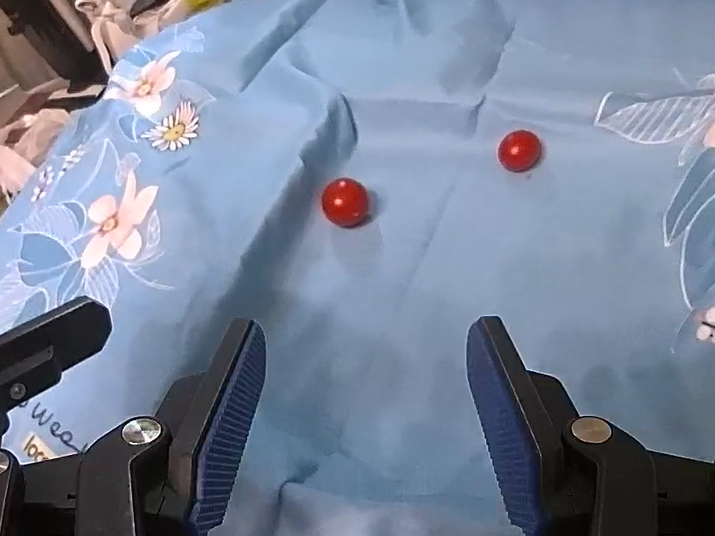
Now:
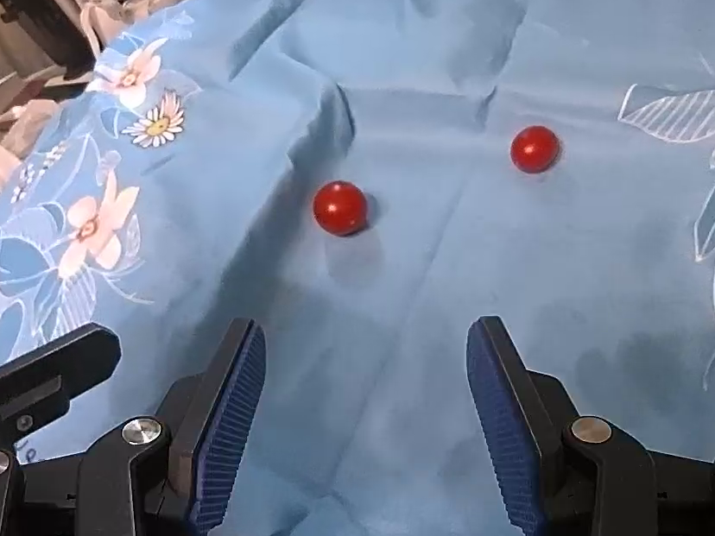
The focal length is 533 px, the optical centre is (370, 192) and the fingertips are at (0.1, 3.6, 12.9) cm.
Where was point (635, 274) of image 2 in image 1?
[609, 257]
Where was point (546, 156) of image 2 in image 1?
[530, 157]
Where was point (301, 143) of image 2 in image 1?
[310, 145]
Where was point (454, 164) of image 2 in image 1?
[447, 164]
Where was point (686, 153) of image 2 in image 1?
[657, 152]
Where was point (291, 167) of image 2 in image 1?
[301, 166]
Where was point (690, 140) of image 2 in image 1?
[661, 141]
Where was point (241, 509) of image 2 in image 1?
[257, 463]
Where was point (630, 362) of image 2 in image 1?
[604, 332]
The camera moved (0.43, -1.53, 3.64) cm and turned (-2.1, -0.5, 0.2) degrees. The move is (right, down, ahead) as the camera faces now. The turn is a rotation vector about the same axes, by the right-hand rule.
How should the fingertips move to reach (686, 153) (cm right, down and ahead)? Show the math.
Match in image 1: (657, 152)
Lens distortion: too large to triangulate
Estimated depth ≈ 27.9 cm
Right of the camera ≈ 19.0 cm
Down from the camera ≈ -2.4 cm
From the fingertips = (right, down, depth) - fingertips = (19.0, -2.4, 27.9) - (0.1, 3.6, 12.9) = (18.9, -6.0, 15.0) cm
Between the fingers? no
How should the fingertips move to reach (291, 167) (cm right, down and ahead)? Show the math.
Match in image 1: (301, 166)
Lens distortion: too large to triangulate
Estimated depth ≈ 31.8 cm
Right of the camera = (x - centre x) * depth / focal length = (291 - 370) * 31.8 / 533 = -4.7 cm
Down from the camera = (y - centre y) * depth / focal length = (167 - 192) * 31.8 / 533 = -1.5 cm
From the fingertips = (right, down, depth) - fingertips = (-4.7, -1.5, 31.8) - (0.1, 3.6, 12.9) = (-4.8, -5.1, 18.9) cm
Between the fingers? no
